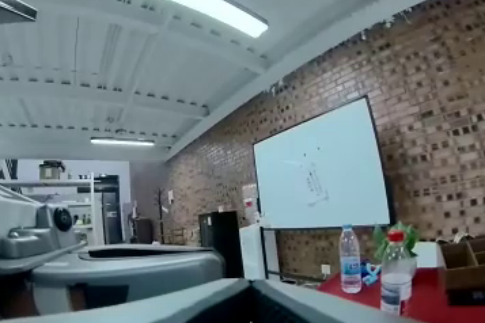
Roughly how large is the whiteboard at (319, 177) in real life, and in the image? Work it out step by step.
Actual size ≈ 88.9 cm
Edge pixels: (311, 119), (327, 227)
Apparent size = sqrt((327 - 311)^2 + (227 - 119)^2) = 109 px
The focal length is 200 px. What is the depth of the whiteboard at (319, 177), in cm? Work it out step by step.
Distance from the camera = focal length * actual size / apparent size = 200 * 88.9 / 109 = 163.1 cm
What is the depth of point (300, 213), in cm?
173.5
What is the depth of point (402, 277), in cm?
34.0
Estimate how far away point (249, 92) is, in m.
2.726
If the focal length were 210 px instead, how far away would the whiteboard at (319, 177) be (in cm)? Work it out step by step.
Distance from the camera = focal length * actual size / apparent size = 210 * 88.9 / 109 = 171.3 cm
